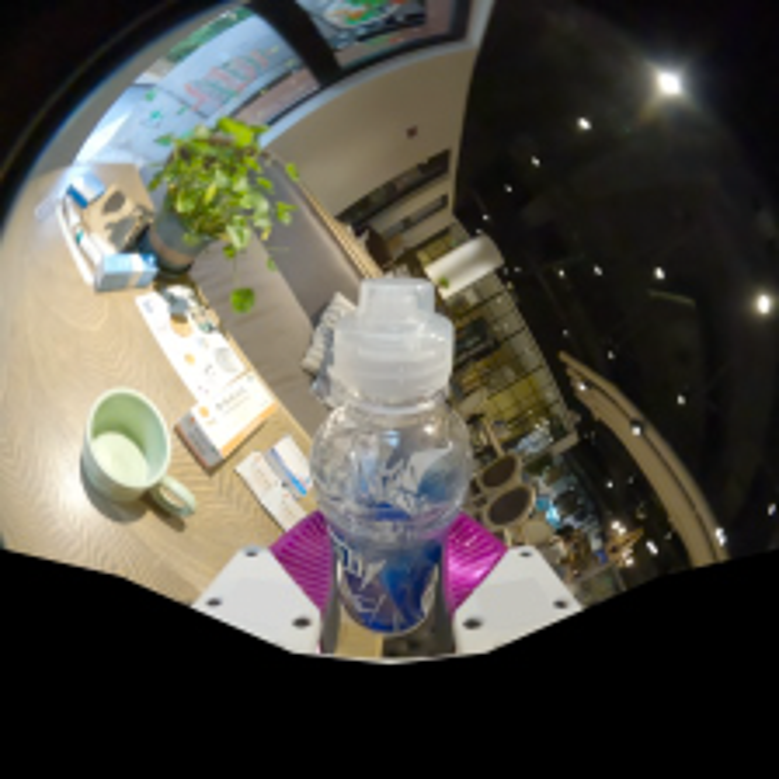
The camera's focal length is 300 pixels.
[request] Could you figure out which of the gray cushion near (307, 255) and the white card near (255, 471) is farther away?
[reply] gray cushion
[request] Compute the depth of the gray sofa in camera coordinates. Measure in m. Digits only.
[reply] 1.337
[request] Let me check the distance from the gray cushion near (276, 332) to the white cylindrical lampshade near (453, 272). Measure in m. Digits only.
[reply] 4.434
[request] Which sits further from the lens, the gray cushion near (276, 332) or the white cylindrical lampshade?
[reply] white cylindrical lampshade
